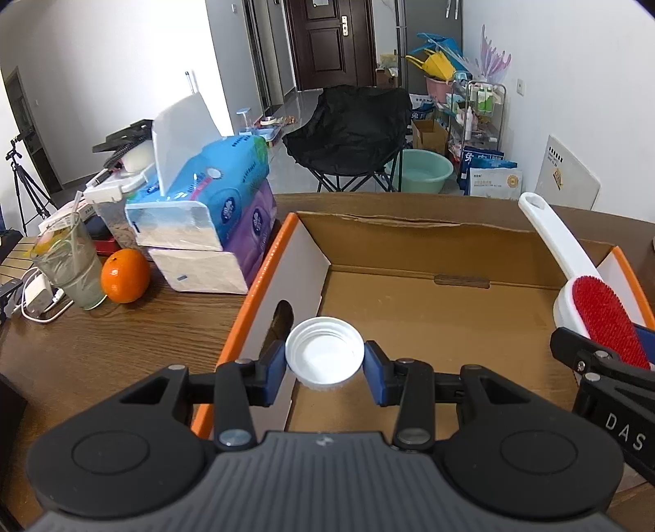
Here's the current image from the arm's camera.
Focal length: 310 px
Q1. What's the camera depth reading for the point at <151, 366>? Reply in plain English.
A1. The distance from the camera to the point at <151, 366> is 25.0 centimetres.

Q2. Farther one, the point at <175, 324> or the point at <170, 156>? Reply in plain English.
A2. Between the point at <175, 324> and the point at <170, 156>, the greater distance from the camera belongs to the point at <175, 324>.

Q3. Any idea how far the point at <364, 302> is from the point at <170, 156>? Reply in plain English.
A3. A string stretched from the point at <364, 302> to the point at <170, 156> would measure 21.6 centimetres.

